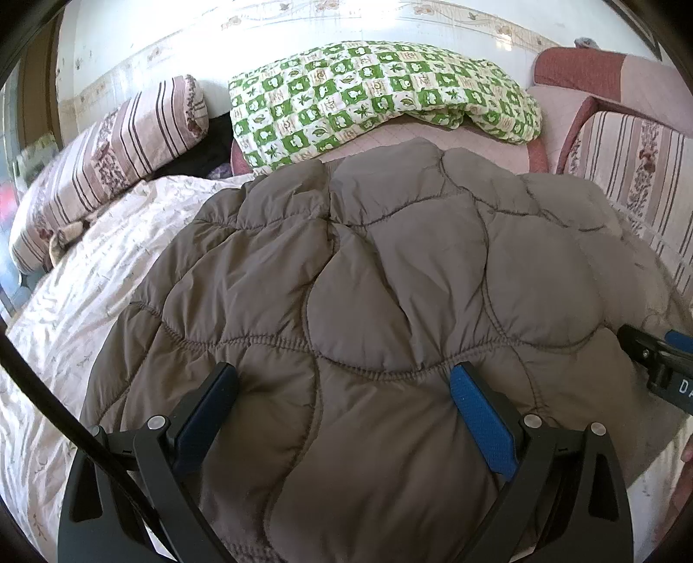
camera-to-pixel (303, 197) distance: 181 mm
depth at pixel (470, 437): 84 mm
the green-and-white checked quilt located at (373, 95) depth value: 389 mm
far object pixel (118, 346) vs pixel (389, 90): pixel (389, 90)
the brown quilted puffer jacket located at (373, 277) observed depth: 127 mm
how much farther pixel (163, 136) is than pixel (390, 85): 57 mm
